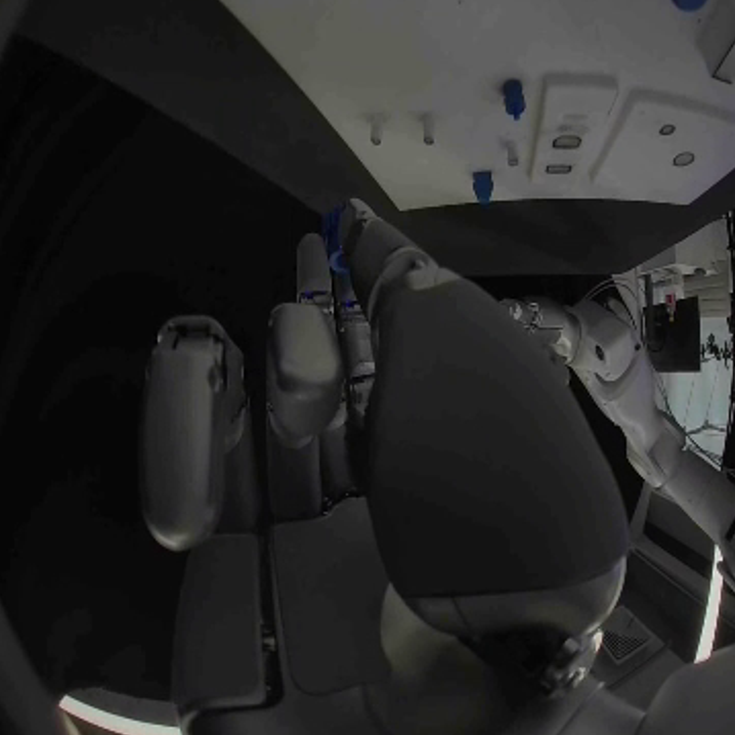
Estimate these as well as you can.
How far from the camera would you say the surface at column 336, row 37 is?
I'd say 4.2 inches.
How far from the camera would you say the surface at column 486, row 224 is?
I'd say 13.4 inches.
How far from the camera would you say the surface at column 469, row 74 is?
I'd say 4.8 inches.
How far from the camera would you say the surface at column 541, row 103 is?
I'd say 4.8 inches.
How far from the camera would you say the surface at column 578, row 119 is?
I'd say 4.7 inches.
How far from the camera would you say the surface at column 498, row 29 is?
I'd say 3.4 inches.
